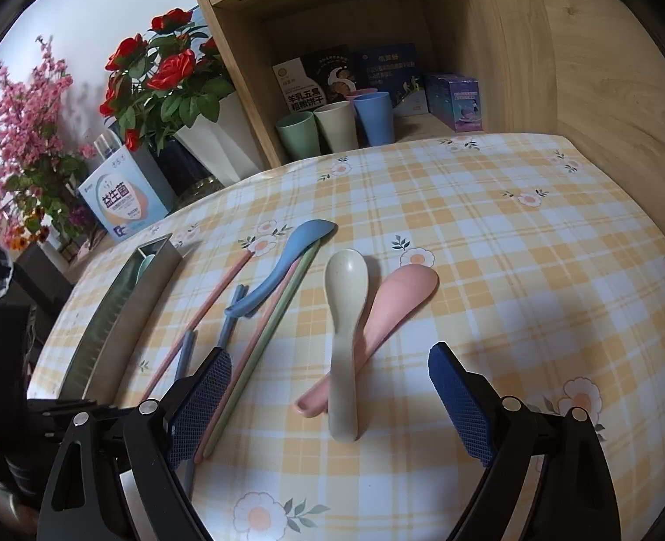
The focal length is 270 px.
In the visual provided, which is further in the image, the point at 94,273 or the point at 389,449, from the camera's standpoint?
the point at 94,273

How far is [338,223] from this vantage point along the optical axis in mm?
299

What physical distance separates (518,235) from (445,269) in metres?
0.09

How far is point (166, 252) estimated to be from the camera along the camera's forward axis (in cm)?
32.4

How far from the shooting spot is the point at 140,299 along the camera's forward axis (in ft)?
0.89

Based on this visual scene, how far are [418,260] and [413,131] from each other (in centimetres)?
42.3

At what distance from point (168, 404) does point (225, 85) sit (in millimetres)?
414

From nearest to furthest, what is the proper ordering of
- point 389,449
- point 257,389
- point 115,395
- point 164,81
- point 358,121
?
point 389,449 < point 257,389 < point 115,395 < point 164,81 < point 358,121

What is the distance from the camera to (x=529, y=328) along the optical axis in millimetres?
151

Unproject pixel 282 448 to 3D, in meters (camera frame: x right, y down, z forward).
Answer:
(-0.032, 0.114, 0.145)

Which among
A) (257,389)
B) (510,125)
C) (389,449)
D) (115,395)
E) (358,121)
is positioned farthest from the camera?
(358,121)

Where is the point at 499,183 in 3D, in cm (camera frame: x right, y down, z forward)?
(20.5, -10.8, 27.5)

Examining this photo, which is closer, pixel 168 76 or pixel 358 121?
pixel 168 76

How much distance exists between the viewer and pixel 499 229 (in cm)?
22.4

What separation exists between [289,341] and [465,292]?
0.14m

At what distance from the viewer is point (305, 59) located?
0.46 metres

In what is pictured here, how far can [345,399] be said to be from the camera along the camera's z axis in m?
0.14

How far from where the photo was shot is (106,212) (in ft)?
1.90

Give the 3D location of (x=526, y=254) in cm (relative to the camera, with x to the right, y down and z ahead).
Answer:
(17.1, -1.5, 19.4)

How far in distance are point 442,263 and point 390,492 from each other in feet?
0.58

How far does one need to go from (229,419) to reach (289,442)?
53 mm

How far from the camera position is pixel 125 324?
0.24 m
